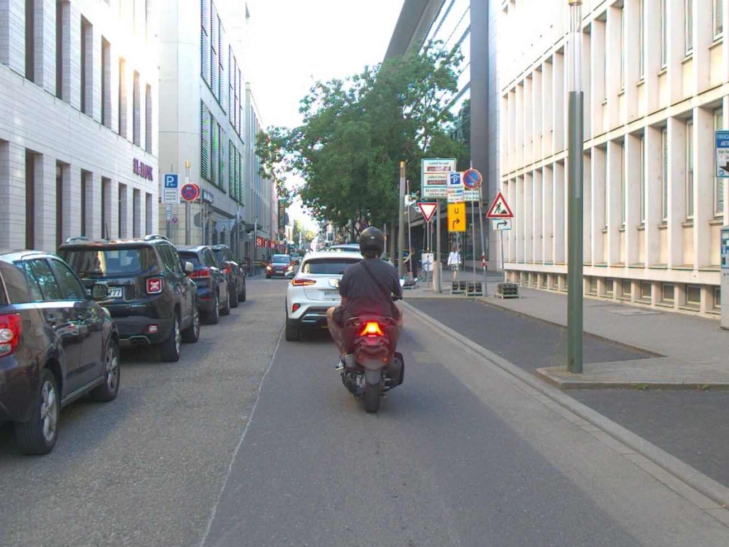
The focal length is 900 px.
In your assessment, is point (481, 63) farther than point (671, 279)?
Yes

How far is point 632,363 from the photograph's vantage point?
37.4ft

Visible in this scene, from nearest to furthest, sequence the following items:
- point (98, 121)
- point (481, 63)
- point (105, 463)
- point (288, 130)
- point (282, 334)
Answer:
point (105, 463), point (282, 334), point (98, 121), point (288, 130), point (481, 63)

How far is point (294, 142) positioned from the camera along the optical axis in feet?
176

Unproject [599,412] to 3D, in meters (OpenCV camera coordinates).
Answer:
(2.27, 1.28, 8.76)

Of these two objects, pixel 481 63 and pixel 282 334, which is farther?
pixel 481 63

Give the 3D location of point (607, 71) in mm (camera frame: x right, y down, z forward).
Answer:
(6120, -4838, 22562)

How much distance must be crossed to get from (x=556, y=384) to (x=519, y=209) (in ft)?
75.3

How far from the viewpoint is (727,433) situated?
758 cm

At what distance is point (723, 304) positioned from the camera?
670 inches

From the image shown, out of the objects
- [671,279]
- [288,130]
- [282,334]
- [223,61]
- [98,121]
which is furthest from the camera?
[223,61]

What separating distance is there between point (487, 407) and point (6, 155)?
1361cm

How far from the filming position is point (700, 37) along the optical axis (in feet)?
56.6

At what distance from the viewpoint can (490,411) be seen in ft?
29.5

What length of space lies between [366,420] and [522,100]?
26.0 meters

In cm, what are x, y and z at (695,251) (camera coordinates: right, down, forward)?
(665, -42, 1808)

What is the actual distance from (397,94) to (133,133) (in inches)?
919

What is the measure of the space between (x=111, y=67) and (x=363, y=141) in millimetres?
20456

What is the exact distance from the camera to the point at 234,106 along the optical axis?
7382 centimetres

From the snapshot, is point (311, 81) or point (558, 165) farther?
point (311, 81)

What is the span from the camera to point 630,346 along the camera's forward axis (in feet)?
45.1

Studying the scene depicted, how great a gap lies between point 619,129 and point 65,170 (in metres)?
14.3

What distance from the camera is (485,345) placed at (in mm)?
15026
